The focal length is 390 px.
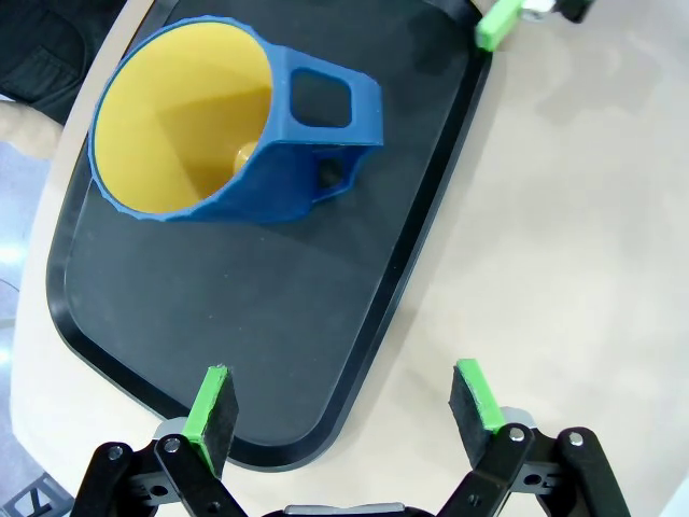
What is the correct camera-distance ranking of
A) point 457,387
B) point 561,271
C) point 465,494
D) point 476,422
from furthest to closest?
point 561,271 > point 457,387 > point 476,422 > point 465,494

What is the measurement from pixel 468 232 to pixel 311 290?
0.322ft

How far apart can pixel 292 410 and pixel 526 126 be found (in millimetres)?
229

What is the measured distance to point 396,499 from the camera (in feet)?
0.74

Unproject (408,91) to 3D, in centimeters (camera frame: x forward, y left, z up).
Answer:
(22.0, -4.0, 10.6)

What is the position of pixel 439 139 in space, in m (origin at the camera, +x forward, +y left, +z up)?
(0.217, -0.057, 0.074)

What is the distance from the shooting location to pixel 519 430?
0.09m

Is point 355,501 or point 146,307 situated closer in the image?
point 355,501

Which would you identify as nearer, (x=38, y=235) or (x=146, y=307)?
(x=146, y=307)

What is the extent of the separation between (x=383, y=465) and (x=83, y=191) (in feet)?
0.99

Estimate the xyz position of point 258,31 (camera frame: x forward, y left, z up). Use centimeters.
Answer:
(23.9, 6.0, 16.6)

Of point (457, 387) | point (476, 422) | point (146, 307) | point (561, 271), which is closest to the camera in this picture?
point (476, 422)

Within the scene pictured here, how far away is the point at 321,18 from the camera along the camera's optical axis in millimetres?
230

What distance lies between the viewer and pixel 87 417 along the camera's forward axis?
0.27 metres

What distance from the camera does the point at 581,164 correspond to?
0.20 m

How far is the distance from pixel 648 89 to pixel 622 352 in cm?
18.2

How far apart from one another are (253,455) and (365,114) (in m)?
0.21

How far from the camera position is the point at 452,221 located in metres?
0.22

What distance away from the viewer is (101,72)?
0.27m

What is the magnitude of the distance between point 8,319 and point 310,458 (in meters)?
1.89

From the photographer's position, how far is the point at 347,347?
0.23 metres

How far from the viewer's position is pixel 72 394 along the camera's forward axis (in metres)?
0.27

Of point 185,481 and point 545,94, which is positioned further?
point 545,94
